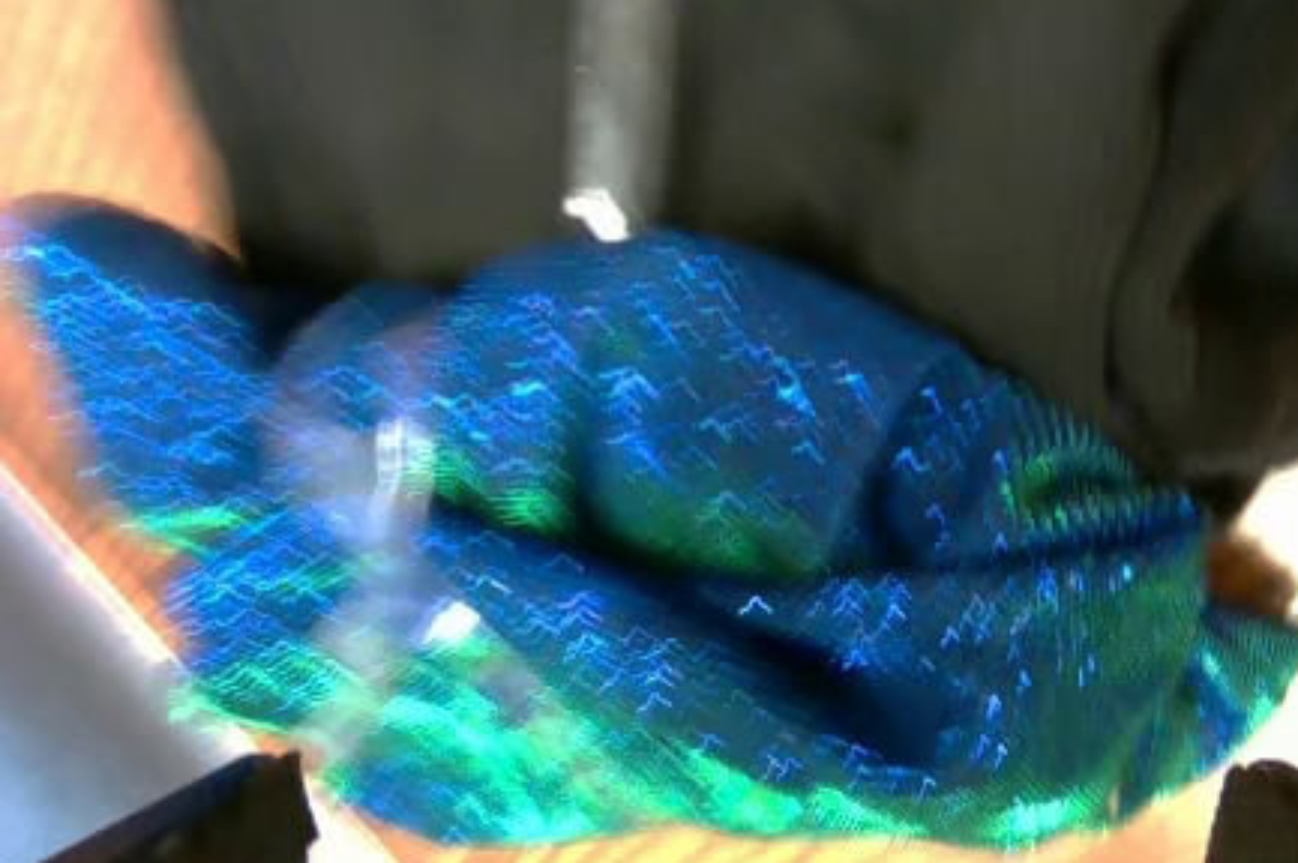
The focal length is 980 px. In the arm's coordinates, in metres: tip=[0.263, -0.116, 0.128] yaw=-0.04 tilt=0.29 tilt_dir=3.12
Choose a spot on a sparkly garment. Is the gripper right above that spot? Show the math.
Sparkly garment: at (909, 639)
Going straight down, the gripper lands at: (908, 441)
Gap right in the image ~ 0.006 m
Gap up in the image ~ -0.025 m
Image right, in the arm's axes = (cos(yaw), sin(yaw)) = (cos(-0.04), sin(-0.04)) = (0.999, -0.040)
Image up, in the arm's axes = (-sin(yaw), cos(yaw)) = (0.040, 0.999)
Move = gap right * image right + gap up * image up = 0.006 * (0.999, -0.040) + (-0.025) * (0.040, 0.999) = (0.005, -0.025) m
Target = tip + move = (0.263, -0.116) + (0.005, -0.025) = (0.268, -0.141) m
Distance to move = sqrt(0.005**2 + (-0.025)**2) = 0.025 m
Lined up (within 0.02 m)? 0.025 >= 0.02, so no
